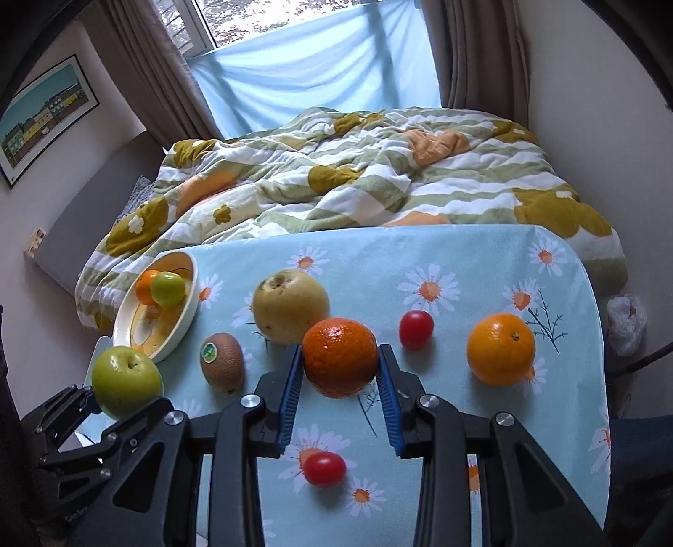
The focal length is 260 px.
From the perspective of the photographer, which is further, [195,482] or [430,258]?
[430,258]

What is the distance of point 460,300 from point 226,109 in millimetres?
1689

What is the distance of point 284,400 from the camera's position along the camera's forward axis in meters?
0.08

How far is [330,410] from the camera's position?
0.20 m

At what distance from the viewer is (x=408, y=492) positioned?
0.488 feet

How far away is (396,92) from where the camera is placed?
1060mm

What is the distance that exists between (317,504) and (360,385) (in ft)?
0.49

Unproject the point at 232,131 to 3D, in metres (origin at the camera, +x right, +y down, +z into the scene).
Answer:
(-0.678, -1.007, 1.353)

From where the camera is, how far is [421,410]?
74 millimetres

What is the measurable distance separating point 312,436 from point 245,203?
70.1cm

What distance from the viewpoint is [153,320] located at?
1.055ft

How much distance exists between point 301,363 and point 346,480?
0.449 ft

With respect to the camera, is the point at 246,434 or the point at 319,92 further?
the point at 319,92

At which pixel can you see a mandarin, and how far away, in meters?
[339,356], 0.101 meters

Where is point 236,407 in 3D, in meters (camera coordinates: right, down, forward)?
(-0.033, 0.039, 0.074)

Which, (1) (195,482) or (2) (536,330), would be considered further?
(2) (536,330)

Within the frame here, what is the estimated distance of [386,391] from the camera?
0.310 feet

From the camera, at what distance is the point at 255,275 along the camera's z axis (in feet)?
1.05
